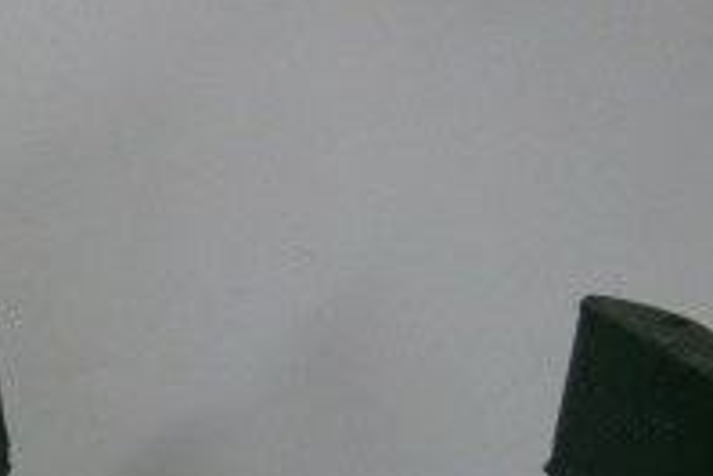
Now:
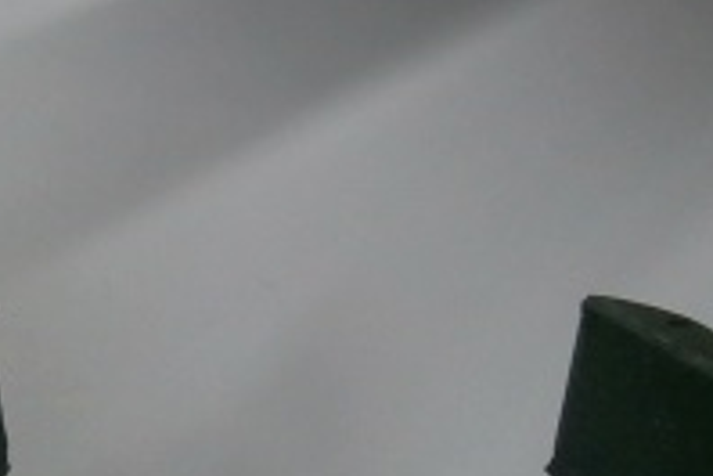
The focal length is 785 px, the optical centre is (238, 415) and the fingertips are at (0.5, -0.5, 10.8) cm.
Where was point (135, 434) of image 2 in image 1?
[157, 419]
